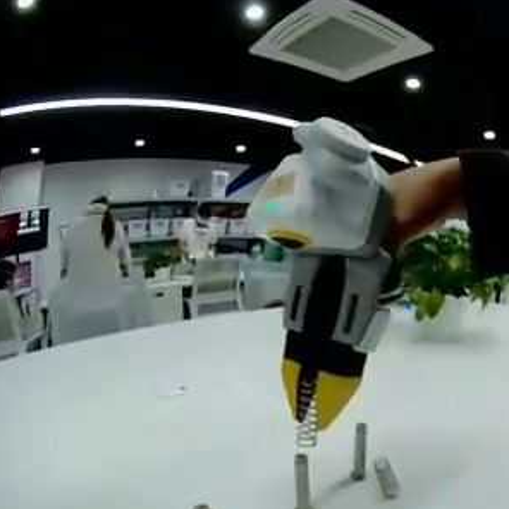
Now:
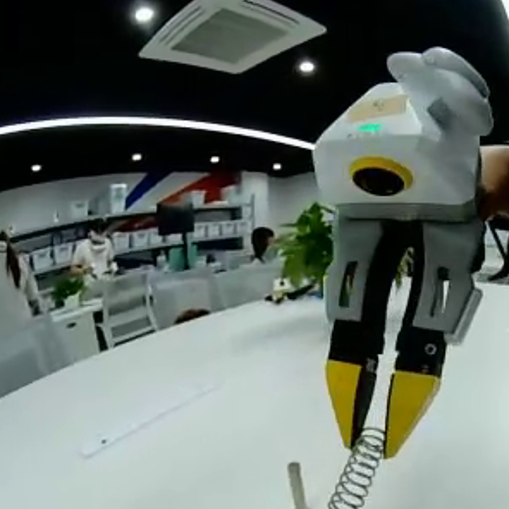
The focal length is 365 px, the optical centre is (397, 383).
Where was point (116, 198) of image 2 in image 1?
[217, 184]
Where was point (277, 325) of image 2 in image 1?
hidden
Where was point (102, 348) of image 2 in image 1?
[185, 318]
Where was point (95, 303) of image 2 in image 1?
[185, 279]
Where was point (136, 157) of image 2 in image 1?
[240, 148]
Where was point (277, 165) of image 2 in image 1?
hidden
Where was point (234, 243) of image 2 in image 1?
hidden
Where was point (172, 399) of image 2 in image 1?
[255, 367]
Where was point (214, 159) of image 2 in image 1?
hidden
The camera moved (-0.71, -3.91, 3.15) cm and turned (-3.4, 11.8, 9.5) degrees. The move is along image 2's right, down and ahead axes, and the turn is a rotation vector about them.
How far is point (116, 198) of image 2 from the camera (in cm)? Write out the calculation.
In image 1: (217, 184)
Lens distortion: too large to triangulate
Depth by eye ≈ 354.6 cm
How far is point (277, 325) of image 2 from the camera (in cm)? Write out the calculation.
In image 1: hidden, so can't triangulate
Depth by eye ≈ 101.9 cm
